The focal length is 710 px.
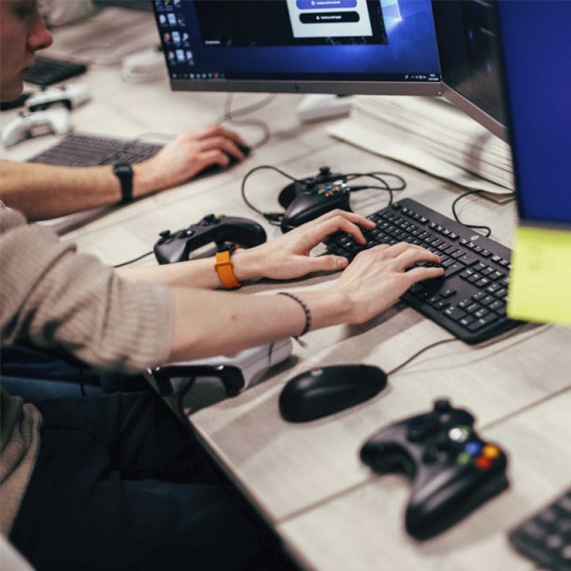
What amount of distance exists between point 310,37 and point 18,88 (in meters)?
0.54

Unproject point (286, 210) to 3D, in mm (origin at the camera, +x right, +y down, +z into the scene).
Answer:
(2, -132, 1249)

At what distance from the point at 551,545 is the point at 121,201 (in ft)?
3.63

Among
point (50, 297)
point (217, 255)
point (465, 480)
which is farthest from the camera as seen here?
point (217, 255)

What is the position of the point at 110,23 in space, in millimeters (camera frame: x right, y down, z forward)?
(-640, -962, 2611)

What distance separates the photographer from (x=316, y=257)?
109 centimetres

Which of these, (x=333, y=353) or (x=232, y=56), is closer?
(x=333, y=353)

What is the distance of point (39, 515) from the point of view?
2.96 ft

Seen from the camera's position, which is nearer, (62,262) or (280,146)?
(62,262)

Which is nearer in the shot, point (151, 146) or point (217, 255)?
point (217, 255)

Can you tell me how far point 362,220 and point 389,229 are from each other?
0.15 feet

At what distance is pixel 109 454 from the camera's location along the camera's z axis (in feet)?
3.41

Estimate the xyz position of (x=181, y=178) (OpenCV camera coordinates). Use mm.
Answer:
(-217, -223, 1480)

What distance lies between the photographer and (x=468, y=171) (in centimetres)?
127

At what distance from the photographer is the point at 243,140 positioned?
1592 millimetres

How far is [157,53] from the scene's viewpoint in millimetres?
2141

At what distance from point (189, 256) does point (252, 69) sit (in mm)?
486

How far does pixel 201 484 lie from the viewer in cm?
102

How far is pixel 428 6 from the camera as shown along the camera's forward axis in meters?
1.18

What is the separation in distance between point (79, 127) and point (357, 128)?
774mm

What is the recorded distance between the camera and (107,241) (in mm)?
1335

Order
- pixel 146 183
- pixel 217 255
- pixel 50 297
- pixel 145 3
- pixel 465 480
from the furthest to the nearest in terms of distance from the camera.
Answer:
pixel 145 3 → pixel 146 183 → pixel 217 255 → pixel 50 297 → pixel 465 480

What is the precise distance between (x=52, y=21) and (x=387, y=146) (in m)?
1.77
